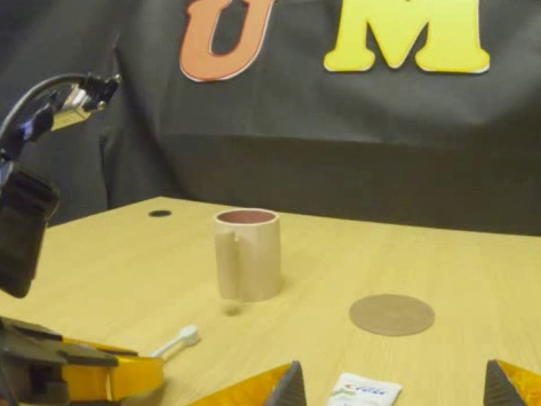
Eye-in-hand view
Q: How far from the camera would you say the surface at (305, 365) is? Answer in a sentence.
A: It's roughly 11.5 inches from the lens.
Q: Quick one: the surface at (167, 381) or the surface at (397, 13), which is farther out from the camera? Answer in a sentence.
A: My answer is the surface at (397, 13).
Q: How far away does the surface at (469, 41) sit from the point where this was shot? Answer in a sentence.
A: The depth is 22.3 inches.
